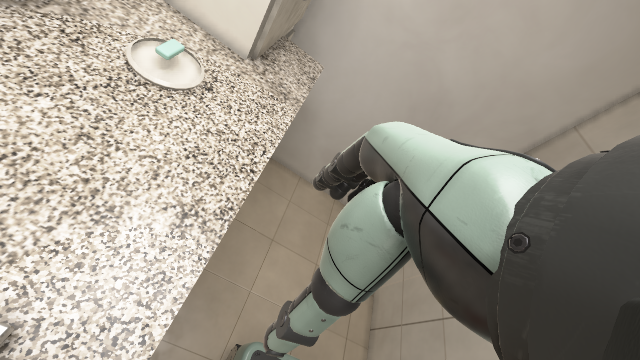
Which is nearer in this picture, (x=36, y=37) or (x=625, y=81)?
(x=36, y=37)

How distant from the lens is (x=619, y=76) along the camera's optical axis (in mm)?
1010

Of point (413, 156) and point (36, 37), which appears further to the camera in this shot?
point (36, 37)

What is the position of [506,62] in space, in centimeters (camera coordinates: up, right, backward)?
(47.8, 75.9, -107.1)

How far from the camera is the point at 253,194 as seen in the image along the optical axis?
157.8 cm

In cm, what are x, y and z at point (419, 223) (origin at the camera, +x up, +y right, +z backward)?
(-1.2, 2.6, -7.0)

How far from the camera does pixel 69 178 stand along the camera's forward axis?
39.0 centimetres

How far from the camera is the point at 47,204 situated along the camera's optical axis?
1.188 ft

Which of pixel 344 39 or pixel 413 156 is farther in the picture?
pixel 344 39

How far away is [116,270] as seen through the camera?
1.202ft

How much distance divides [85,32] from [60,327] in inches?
21.23

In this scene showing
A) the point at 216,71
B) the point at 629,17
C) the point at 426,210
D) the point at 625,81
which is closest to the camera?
the point at 426,210

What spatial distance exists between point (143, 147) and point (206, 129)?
0.128m

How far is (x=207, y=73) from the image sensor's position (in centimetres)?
64.8

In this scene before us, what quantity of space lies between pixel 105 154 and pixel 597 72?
158.6 centimetres

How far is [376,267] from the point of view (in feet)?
0.297

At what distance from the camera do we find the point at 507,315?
0.046 meters

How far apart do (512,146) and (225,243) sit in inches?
59.98

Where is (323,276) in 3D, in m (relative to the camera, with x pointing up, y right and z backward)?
(-0.038, 0.001, -0.104)

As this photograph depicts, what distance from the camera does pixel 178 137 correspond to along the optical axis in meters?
0.519

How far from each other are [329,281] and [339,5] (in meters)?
1.238

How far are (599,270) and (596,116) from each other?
1593 millimetres

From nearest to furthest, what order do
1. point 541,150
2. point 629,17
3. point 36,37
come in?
point 36,37 < point 629,17 < point 541,150
